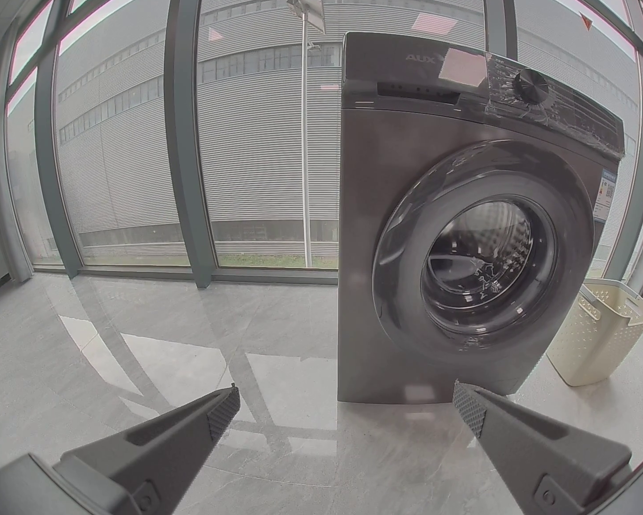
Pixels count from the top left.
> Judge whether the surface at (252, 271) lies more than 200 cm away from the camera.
nope
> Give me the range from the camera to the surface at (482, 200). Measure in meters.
approximately 0.318 m
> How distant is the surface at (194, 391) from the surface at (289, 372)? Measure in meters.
approximately 0.323 m
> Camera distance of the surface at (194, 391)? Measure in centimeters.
approximately 62.7 cm
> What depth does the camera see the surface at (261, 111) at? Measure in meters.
approximately 0.960 m
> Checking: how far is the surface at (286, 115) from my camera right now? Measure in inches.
approximately 37.8 in
